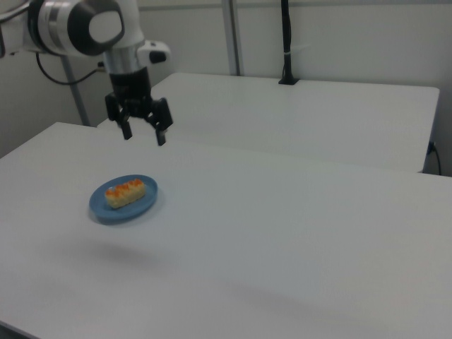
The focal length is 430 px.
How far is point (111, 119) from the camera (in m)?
0.938
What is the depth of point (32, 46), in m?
0.751
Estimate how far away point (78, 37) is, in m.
0.694
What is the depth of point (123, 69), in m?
0.813
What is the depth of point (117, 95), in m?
0.859
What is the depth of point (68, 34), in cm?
69.3
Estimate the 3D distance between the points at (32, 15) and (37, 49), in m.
0.059
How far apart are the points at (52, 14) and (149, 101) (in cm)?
24.3
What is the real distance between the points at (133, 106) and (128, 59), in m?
0.115
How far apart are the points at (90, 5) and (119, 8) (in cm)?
5.9
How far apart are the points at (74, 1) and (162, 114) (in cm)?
26.1
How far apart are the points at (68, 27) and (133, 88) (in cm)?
18.3
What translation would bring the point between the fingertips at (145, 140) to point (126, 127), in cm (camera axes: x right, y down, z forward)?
-4.2, -2.8, 0.5
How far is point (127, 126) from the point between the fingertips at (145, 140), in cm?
5.1
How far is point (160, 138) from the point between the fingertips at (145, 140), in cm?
5.4
